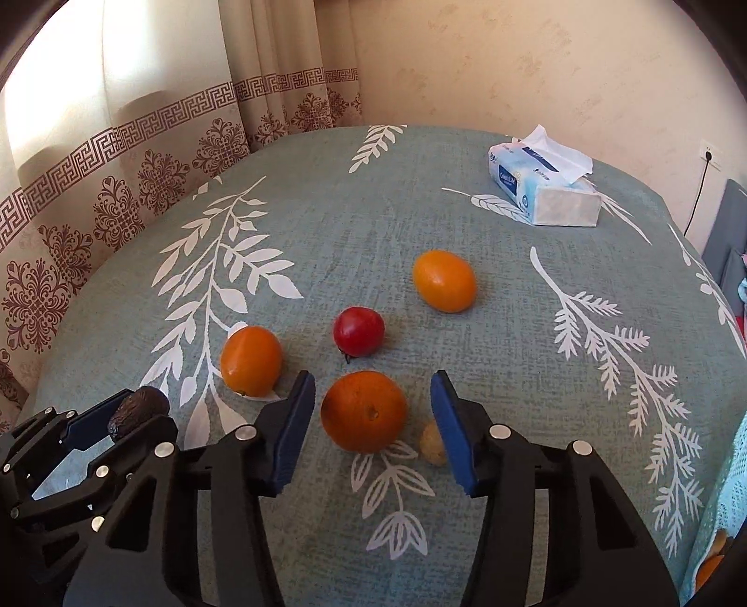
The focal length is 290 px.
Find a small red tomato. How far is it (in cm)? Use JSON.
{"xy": [359, 327], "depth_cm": 15.5}
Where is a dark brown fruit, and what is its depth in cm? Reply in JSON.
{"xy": [146, 403], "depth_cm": 10.3}
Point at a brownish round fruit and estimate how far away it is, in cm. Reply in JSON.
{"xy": [364, 407], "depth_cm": 11.6}
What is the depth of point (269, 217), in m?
0.292
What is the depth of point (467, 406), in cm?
8.8
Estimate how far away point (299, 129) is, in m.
0.668
